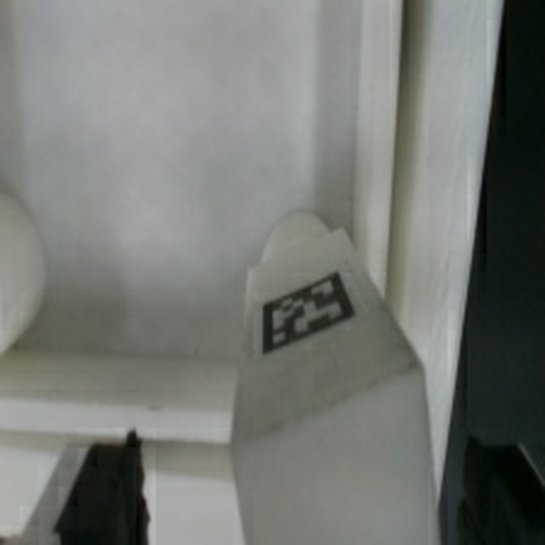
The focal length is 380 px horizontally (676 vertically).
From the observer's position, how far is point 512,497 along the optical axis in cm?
7.2

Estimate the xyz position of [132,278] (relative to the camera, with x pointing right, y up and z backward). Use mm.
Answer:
(-56, -2, -151)

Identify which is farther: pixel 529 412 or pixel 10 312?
pixel 529 412

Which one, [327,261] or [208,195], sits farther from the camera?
[208,195]

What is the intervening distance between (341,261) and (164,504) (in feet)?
0.269

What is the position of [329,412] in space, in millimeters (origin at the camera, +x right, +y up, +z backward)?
(9, -13, -62)

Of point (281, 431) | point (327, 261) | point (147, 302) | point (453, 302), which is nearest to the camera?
point (281, 431)

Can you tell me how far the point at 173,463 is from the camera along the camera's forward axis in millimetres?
137

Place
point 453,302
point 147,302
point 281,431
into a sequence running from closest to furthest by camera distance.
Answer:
point 281,431 → point 453,302 → point 147,302

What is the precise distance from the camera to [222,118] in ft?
0.468

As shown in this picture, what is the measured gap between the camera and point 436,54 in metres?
0.118

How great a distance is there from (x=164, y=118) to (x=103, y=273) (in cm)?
4.2

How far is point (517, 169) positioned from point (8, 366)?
19.5 centimetres

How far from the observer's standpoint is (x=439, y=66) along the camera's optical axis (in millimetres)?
119

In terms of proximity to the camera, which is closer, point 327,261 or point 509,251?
point 327,261

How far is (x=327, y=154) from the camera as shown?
14.5 centimetres

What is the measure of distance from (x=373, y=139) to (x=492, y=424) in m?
0.096

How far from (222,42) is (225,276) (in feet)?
0.162

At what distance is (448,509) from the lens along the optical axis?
0.170m

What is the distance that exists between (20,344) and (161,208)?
6.4 cm

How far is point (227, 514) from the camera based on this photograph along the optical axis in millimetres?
138

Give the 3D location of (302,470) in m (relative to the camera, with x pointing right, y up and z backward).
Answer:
(0.004, -0.019, -0.064)

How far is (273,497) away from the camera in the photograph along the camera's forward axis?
6.4cm
